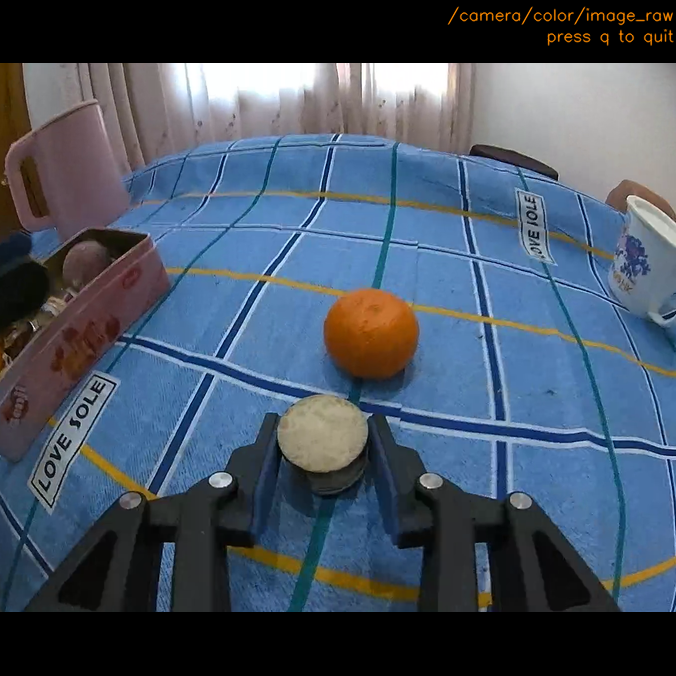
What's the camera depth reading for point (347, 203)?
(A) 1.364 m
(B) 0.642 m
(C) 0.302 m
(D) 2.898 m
(C) 0.302 m
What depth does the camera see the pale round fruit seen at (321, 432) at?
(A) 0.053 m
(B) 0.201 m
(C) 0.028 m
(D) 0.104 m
(D) 0.104 m
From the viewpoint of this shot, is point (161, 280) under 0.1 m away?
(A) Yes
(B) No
(B) No
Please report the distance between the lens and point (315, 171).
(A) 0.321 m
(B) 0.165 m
(A) 0.321 m
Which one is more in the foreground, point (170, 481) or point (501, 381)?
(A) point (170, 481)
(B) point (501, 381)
(A) point (170, 481)
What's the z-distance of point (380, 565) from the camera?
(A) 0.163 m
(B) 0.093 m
(B) 0.093 m
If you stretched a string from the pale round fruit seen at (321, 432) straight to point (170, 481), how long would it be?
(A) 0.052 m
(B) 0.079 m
(B) 0.079 m
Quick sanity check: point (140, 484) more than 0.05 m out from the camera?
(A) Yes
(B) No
(A) Yes
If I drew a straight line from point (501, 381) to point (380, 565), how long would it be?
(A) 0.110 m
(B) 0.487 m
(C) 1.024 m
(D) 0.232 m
(A) 0.110 m
